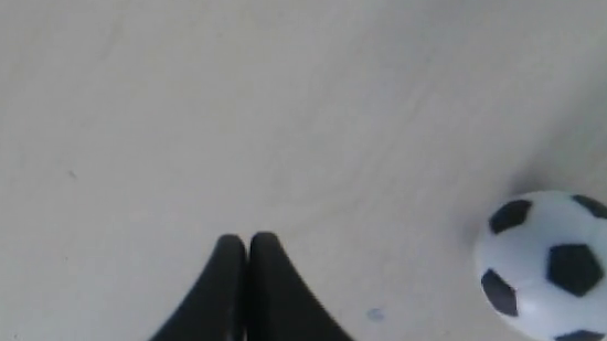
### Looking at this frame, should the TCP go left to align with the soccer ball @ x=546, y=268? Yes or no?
no

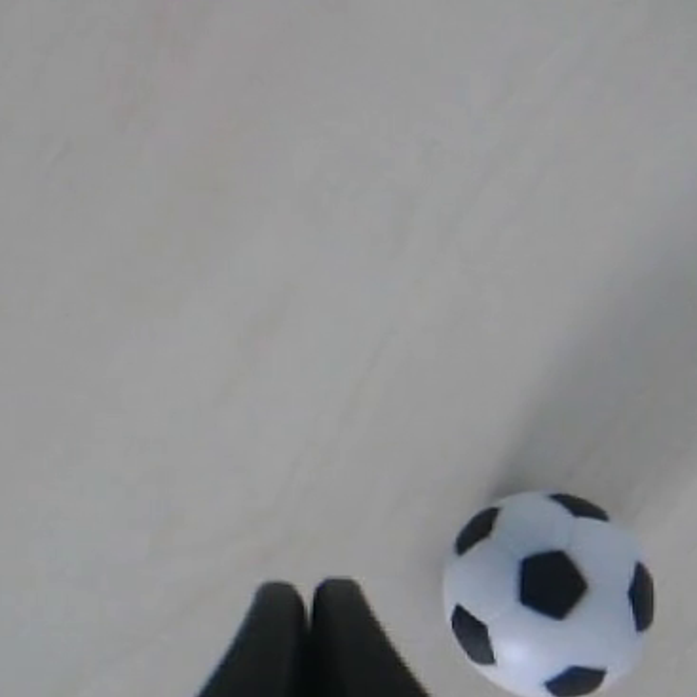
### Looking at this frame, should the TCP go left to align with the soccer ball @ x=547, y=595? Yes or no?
no

